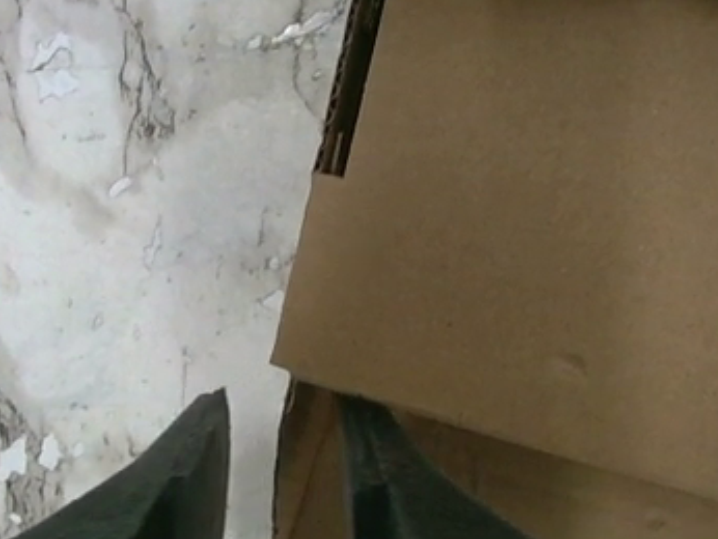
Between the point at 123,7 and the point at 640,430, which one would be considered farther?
the point at 123,7

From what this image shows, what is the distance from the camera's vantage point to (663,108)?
11.3 cm

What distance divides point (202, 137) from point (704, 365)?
115mm

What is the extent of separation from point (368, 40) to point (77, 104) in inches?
3.71

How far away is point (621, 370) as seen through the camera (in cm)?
11.3

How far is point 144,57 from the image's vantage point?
18.3 centimetres

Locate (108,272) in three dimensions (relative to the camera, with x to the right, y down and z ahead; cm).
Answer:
(-5.8, 0.1, 18.8)

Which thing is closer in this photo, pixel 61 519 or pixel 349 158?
pixel 61 519

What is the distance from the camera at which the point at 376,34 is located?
0.391ft

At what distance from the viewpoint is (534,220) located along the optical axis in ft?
0.380

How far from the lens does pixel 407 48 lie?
0.118m

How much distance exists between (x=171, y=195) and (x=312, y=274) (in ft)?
0.239

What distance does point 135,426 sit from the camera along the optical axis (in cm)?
18.8

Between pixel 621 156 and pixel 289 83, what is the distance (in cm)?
8.4

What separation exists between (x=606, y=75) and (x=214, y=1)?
9.7 cm

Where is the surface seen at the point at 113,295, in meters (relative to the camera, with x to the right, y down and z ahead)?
(-0.057, 0.006, 0.188)

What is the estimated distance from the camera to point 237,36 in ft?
0.584

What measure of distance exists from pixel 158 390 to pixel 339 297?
82 mm

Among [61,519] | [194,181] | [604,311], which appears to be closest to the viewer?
[61,519]

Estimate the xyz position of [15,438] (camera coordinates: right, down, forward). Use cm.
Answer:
(-8.5, 4.2, 19.5)

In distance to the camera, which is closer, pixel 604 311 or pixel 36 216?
pixel 604 311

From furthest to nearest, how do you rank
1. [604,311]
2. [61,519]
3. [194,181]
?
[194,181], [604,311], [61,519]

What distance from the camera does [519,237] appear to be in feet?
0.378
